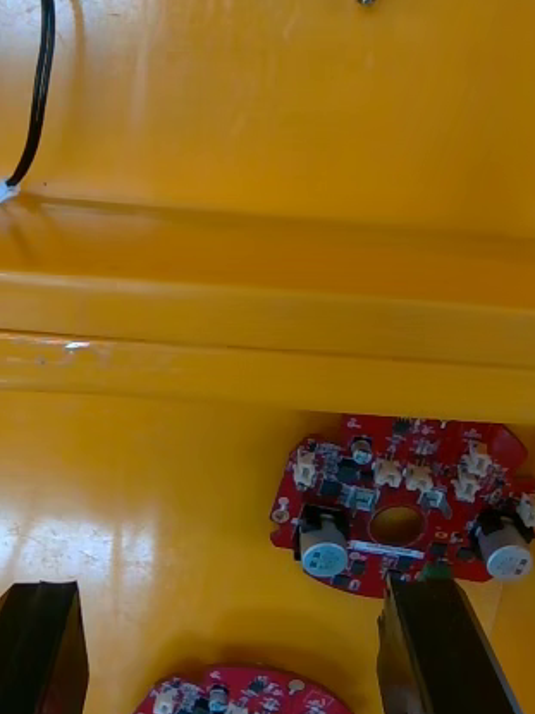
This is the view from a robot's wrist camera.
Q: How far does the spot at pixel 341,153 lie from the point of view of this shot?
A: 21 cm
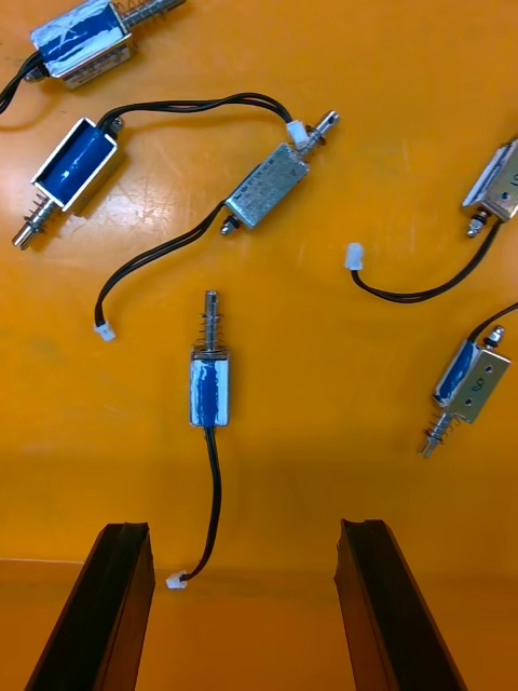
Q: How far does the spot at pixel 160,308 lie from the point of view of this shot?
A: 17 cm
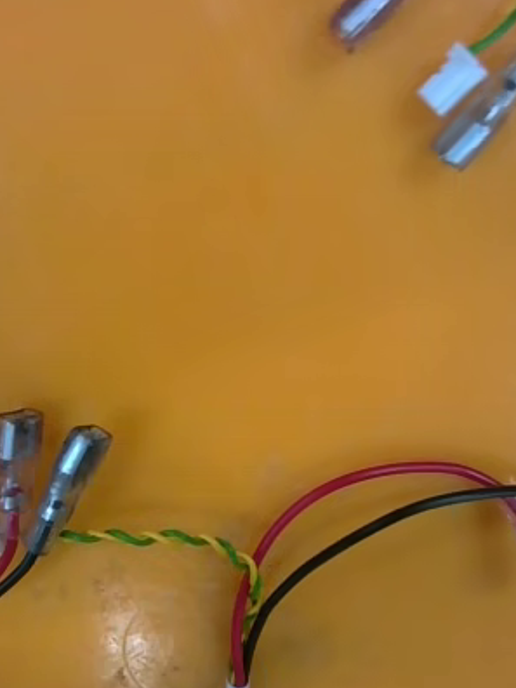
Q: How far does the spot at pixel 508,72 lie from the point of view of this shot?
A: 10 cm
